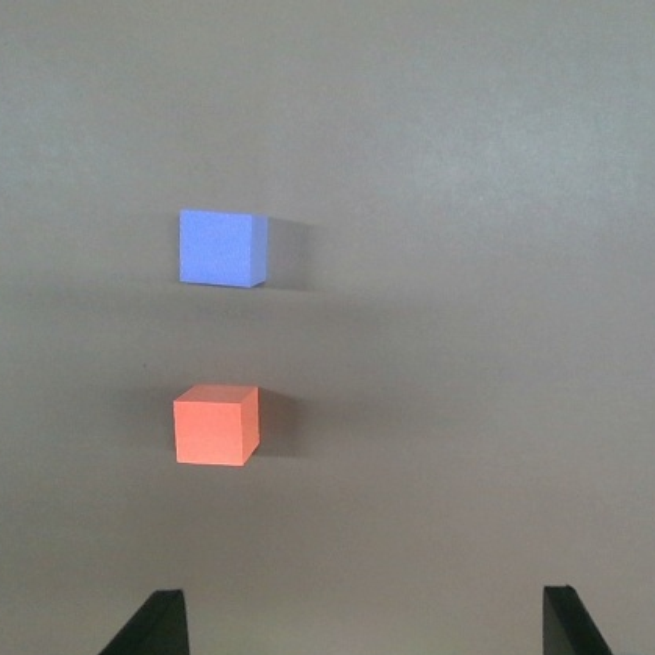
Would a 20 centimetres gap between the fingers be wide enough for the orange block seen at (216, 418)?
(A) No (B) Yes
=> B
In the frame, which way do you look from the blue block seen at (222, 246) to find the orange block seen at (216, 418): down or up?
(A) up (B) down
=> B
is the blue block seen at (222, 246) more than 10 centimetres across
(A) Yes (B) No
=> B
To be horizontally centred in the wrist-camera photo, does the blue block seen at (222, 246) need to move right or left?
(A) left (B) right
=> B
